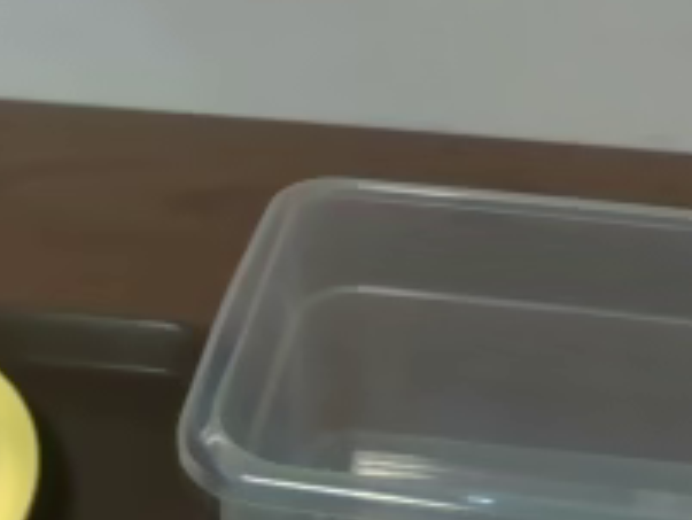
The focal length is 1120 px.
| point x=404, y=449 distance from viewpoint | 0.363 meters |
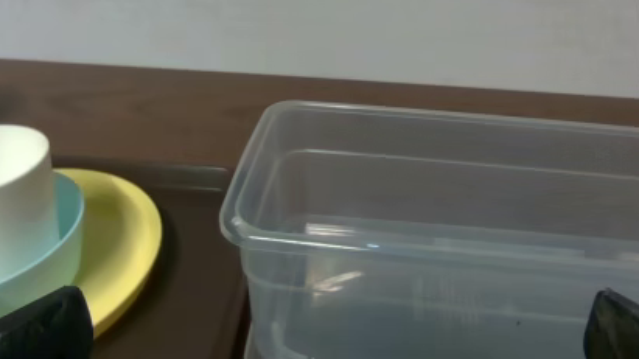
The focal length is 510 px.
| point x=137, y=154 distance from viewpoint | 0.448 meters |
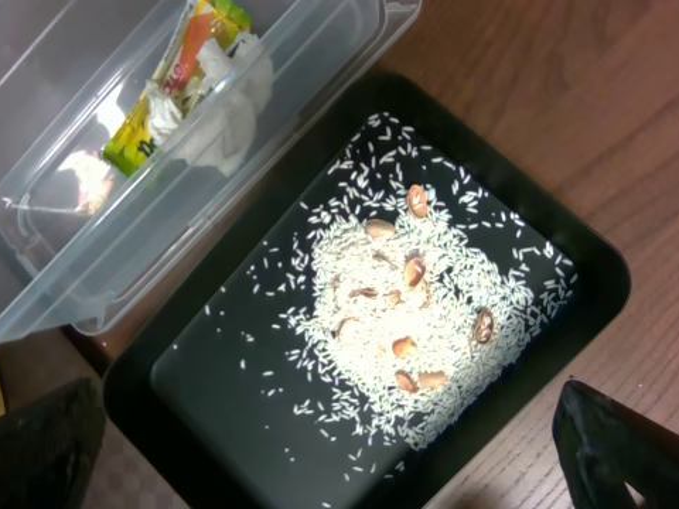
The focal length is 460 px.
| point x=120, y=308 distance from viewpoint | 0.313 meters |
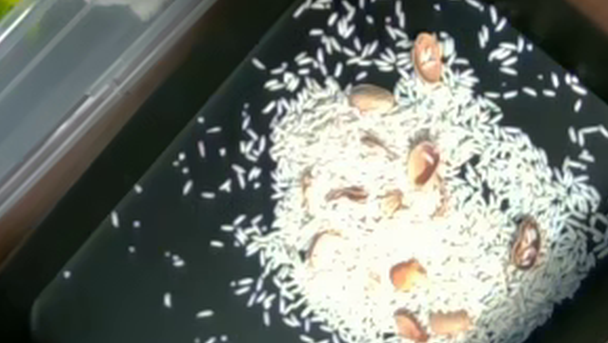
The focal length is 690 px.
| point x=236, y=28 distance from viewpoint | 0.290 meters |
